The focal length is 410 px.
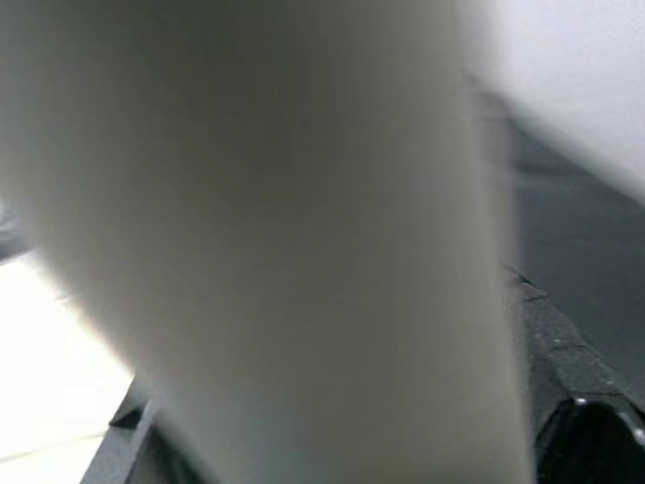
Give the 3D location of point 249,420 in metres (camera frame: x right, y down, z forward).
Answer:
(-0.009, 0.023, 0.051)

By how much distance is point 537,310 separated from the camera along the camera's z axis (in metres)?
0.062

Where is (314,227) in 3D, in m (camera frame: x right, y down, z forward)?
(-0.001, -0.001, 0.041)

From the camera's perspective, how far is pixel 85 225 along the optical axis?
0.145 ft

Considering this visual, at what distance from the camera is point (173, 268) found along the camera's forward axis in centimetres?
4.4

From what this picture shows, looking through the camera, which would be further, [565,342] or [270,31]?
[565,342]

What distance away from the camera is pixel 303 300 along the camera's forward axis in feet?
0.145

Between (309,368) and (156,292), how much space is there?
0.020 m

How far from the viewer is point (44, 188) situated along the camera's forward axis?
43 mm

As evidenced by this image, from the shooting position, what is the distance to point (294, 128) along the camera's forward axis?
0.039 metres

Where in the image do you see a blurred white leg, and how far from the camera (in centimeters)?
(271, 232), 4.1 centimeters

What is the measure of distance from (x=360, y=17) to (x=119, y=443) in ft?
0.194

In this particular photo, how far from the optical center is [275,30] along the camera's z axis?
0.119 feet

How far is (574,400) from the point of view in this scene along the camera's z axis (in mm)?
50
